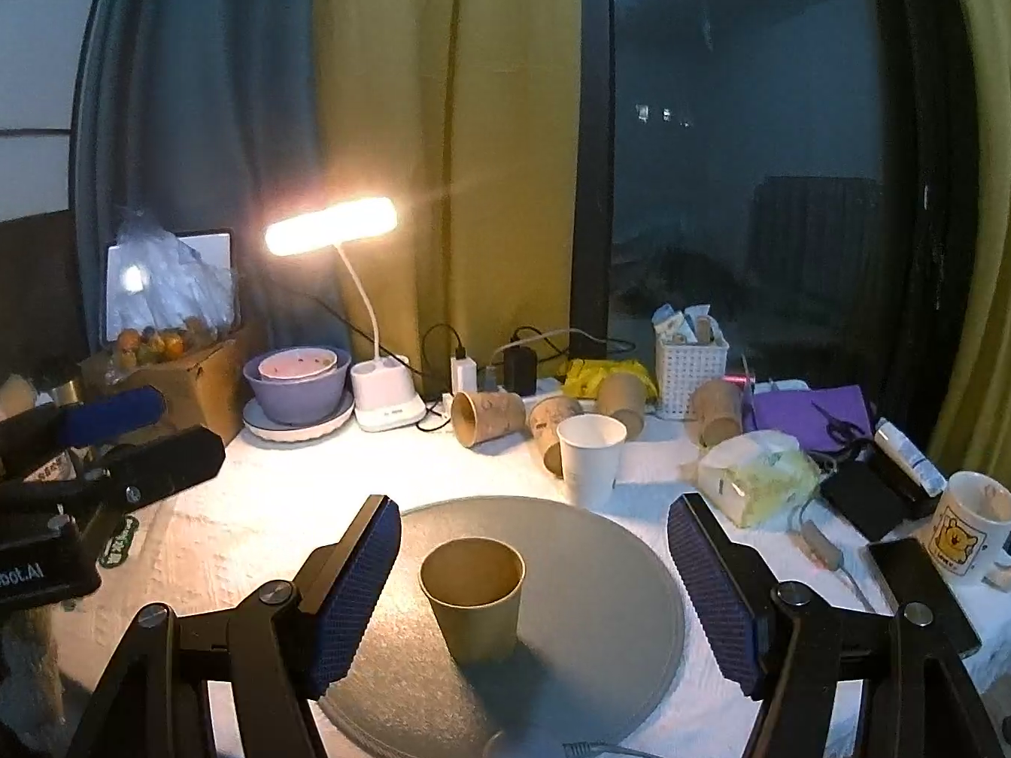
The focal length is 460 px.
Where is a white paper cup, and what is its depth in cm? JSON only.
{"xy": [592, 439], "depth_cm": 48.1}
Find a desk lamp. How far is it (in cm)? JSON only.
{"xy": [383, 388], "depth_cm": 65.1}
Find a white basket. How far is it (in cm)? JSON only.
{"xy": [684, 368], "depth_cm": 63.1}
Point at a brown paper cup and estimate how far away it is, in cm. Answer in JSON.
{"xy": [471, 581], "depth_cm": 30.8}
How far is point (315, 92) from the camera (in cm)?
48.8
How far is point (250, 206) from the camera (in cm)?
59.6
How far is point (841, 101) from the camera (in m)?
0.752
